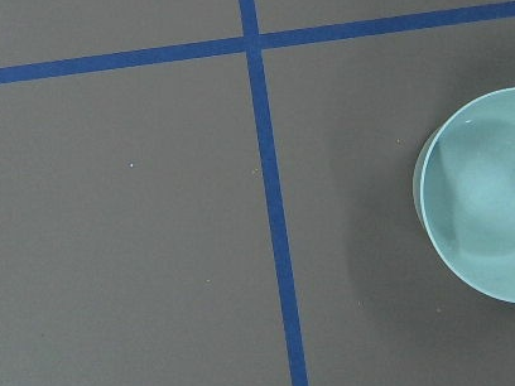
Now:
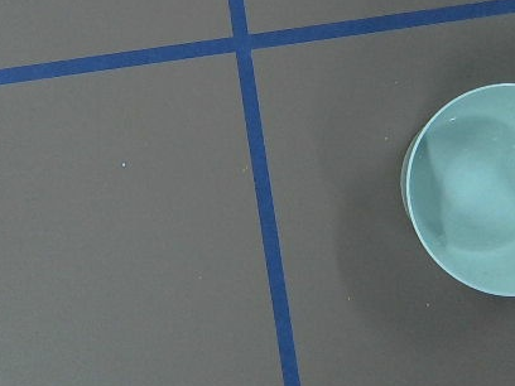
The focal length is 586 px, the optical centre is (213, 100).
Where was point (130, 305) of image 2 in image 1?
[137, 309]
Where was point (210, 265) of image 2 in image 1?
[218, 268]
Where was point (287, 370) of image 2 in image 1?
[295, 375]
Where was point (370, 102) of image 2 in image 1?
[382, 104]
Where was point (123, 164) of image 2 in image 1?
[130, 165]
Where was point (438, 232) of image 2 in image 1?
[450, 237]
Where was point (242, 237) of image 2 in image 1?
[251, 240]
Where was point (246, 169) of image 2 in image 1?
[256, 171]
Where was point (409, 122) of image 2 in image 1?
[421, 125]
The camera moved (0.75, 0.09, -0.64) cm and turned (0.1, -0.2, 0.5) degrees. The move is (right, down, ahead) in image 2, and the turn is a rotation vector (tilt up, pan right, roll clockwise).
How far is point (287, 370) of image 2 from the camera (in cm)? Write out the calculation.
Match in image 1: (295, 375)
Lens distortion: small
With the camera's turn undone = (295, 375) rotated by (-0.1, 0.2, -0.5) degrees = (300, 376)
Disparity in x = 300 - 287 = 13 px
Pixels from centre = 300 - 213 = 87 px
Depth = (focal length * move right - pixels from centre * move ahead) / disparity = (586 * 0.75 - 87 * (-0.64)) / 13 = (439.5 - (-55.68)) / 13 = 495.18 / 13 = 38.1 cm
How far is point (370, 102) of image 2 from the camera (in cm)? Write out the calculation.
Match in image 1: (382, 104)
Lens distortion: small
With the camera's turn undone = (382, 104) rotated by (-0.1, 0.2, -0.5) degrees = (384, 104)
Disparity in x = 384 - 370 = 14 px
Pixels from centre = 384 - 213 = 171 px
Depth = (focal length * move right - pixels from centre * move ahead) / disparity = (586 * 0.75 - 171 * (-0.64)) / 14 = (439.5 - (-109.44)) / 14 = 548.94 / 14 = 39.2 cm
